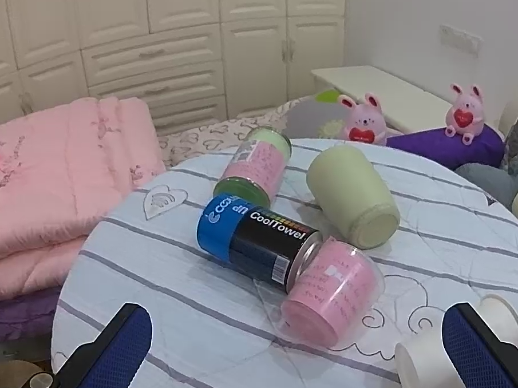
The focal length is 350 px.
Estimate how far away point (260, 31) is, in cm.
187.3
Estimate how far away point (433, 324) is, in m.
0.289
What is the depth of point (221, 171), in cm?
49.4
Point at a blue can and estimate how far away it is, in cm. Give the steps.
Pixel: (265, 245)
Edge pixels: (243, 272), (269, 210)
Size in the image = √((269 − 243)² + (272 − 210)²) = 67 px
True size ≈ 6.2 cm
Distance = focal length × true size / size in the image = 350 × 6.2 / 67 = 32.4 cm
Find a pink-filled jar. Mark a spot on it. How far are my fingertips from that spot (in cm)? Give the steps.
Where the fingertips would meet: at (294, 297), depth ≈ 13.1 cm
Pink-filled jar: at (341, 284), depth ≈ 26.5 cm
Ahead = object depth − fingertip depth = 26.5 − 13.1 = 13.4 cm
Right of the fingertips ≈ 3.6 cm
Down from the fingertips ≈ 2.5 cm
Distance = √(ahead² + right² + down²) = √(13.4² + 3.6² + 2.5²) = 14.1 cm
